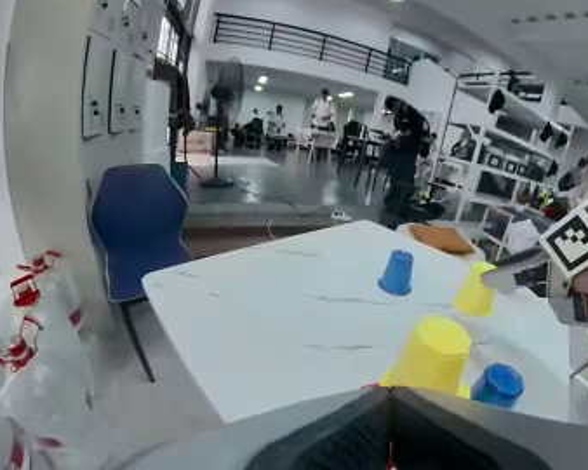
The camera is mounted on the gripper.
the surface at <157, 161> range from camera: 215.6 cm
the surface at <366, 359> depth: 33.5 cm
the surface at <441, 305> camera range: 45.1 cm
